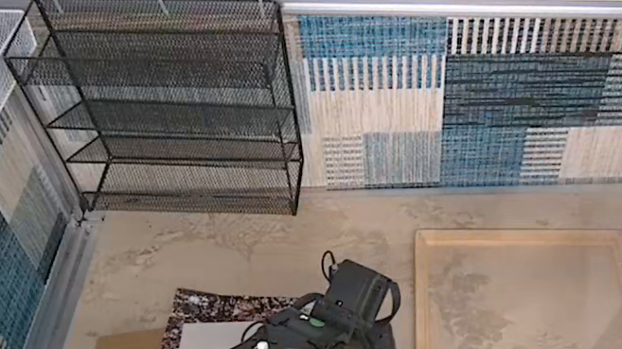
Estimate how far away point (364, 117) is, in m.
1.160
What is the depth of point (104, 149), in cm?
115.8
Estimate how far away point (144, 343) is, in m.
1.044
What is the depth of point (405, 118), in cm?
117.0
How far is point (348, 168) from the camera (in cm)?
123.9
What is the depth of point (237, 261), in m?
1.146
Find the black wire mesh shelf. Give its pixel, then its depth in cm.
(156, 105), 112.7 cm
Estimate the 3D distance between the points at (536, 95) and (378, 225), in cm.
32.9
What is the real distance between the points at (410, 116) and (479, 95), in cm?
11.5
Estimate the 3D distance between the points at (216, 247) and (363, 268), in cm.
48.2
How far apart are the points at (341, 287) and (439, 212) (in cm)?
48.6
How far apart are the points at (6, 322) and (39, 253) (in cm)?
14.3
